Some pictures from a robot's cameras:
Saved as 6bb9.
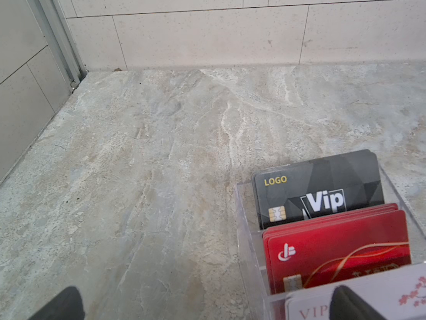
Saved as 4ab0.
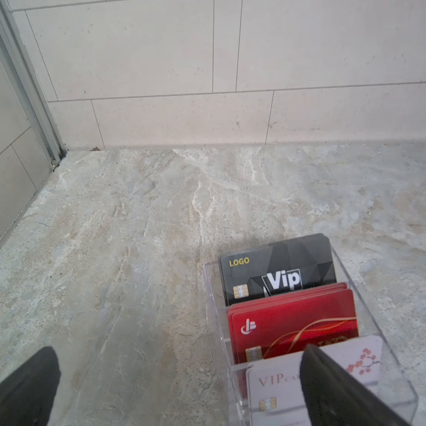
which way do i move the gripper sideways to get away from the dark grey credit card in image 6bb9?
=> left
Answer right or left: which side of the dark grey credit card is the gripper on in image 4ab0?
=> left
